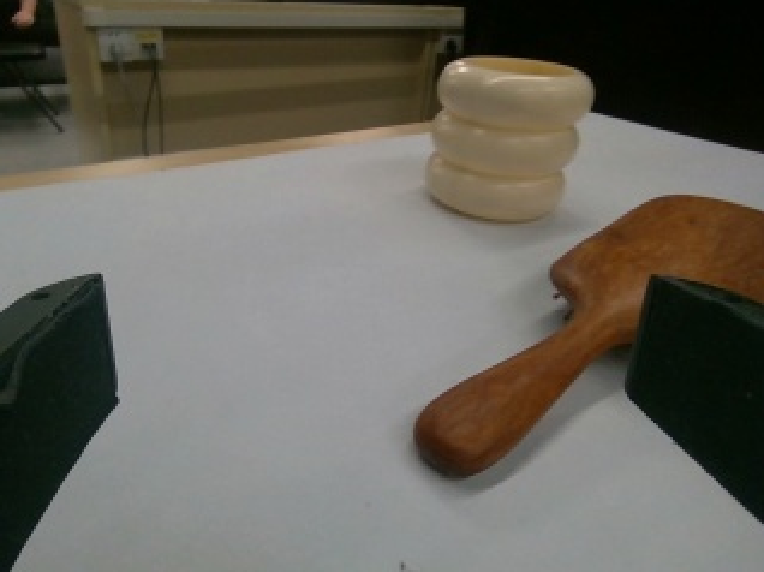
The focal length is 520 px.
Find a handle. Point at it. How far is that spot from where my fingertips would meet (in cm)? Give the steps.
Where the fingertips would meet: pixel (361, 293), depth ≈ 11.2 cm
Handle: pixel (479, 419), depth ≈ 18.1 cm
Forward = object depth - fingertip depth = 18.1 - 11.2 = 6.9 cm
Right of the fingertips ≈ 4.7 cm
Down from the fingertips ≈ 4.5 cm
Distance = √(forward² + right² + down²) = √(6.9² + 4.7² + 4.5²) = 9.5 cm
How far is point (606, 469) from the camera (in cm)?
18.9
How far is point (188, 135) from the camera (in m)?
1.599
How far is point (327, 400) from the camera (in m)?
0.213
